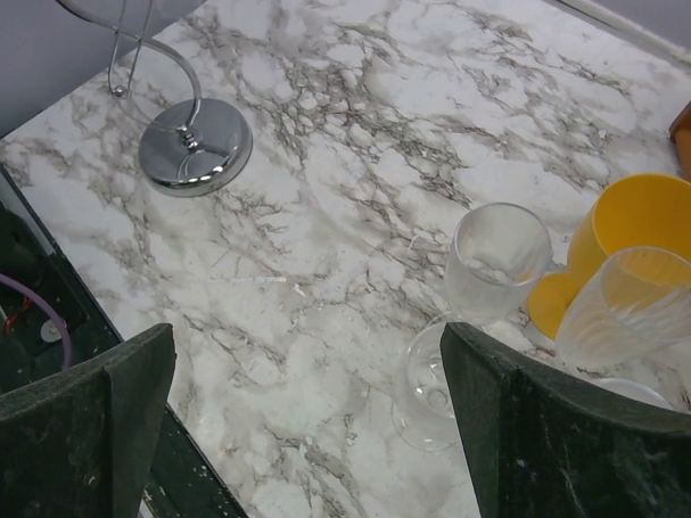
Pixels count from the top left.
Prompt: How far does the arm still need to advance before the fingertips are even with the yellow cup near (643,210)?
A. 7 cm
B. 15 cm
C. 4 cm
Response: B

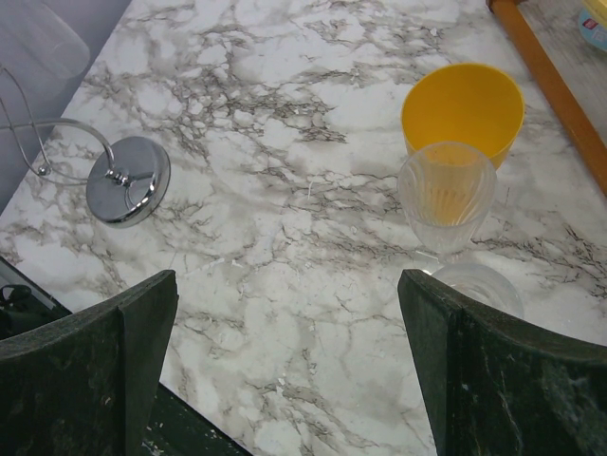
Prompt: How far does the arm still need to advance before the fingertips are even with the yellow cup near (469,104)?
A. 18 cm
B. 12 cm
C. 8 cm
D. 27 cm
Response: A

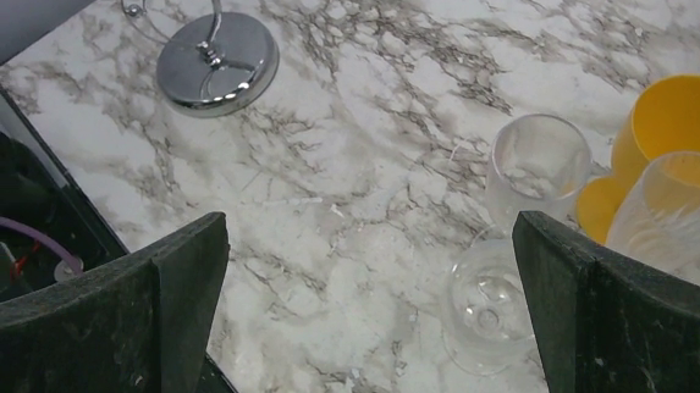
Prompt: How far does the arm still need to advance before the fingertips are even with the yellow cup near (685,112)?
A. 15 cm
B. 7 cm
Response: A

